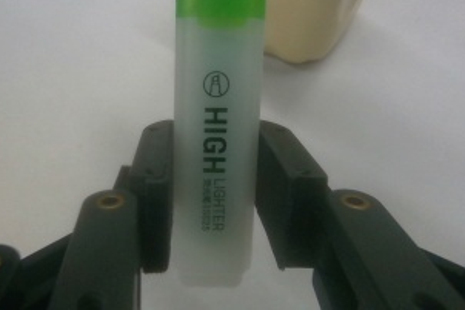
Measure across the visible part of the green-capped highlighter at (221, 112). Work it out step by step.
True span ≈ 2.1 cm
Endpoints: (176, 111), (258, 113)
Span in the image = √((258 − 176)² + (113 − 111)²) = 82 px
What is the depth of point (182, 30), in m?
0.083
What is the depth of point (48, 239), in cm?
17.6
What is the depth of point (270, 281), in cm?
15.5
